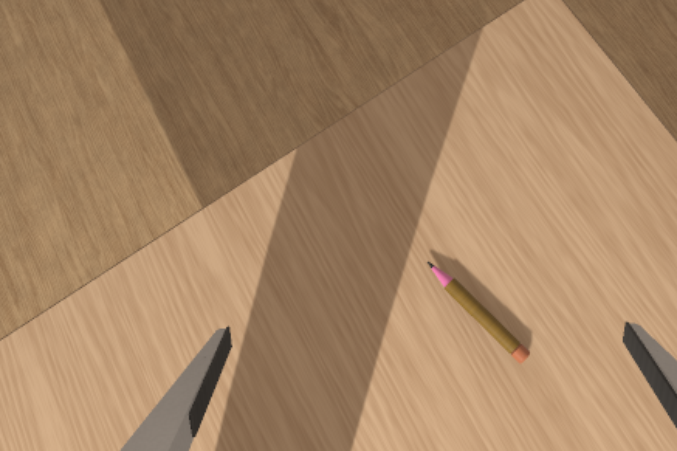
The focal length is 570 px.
How much more must the gripper move forward for its fingers to be level with the spot at pixel (239, 219)? I need it in mm. Approximately 262 mm.
fingertips to the pen, forward component along the tool axis only? I need it in mm. Approximately 187 mm.
my fingertips and the spot at pixel (614, 301): how far apart? I need it in mm. Approximately 256 mm.
